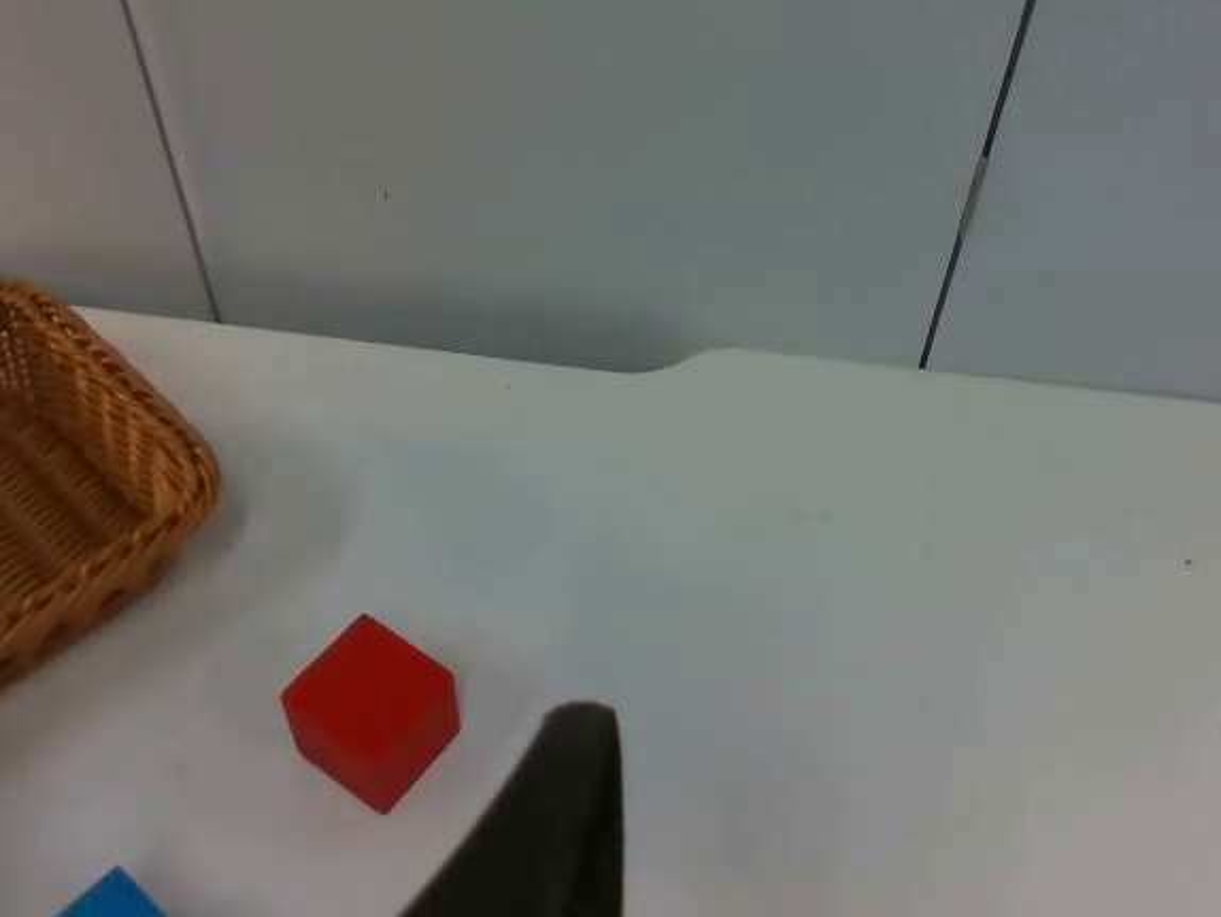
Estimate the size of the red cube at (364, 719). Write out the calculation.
True size ≈ 6.5 cm
Endpoints: (321, 770), (424, 651)
Size in the image = √((424 − 321)² + (770 − 651)²) = 157 px
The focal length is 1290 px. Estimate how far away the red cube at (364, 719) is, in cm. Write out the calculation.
Distance from the camera = focal length × true size / size in the image = 1290 × 6.5 / 157 = 53.4 cm
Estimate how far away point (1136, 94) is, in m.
0.564
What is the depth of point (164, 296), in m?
0.746
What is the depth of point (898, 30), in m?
0.554
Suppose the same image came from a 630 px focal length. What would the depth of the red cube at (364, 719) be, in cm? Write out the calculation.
Distance from the camera = focal length × true size / size in the image = 630 × 6.5 / 157 = 26.1 cm
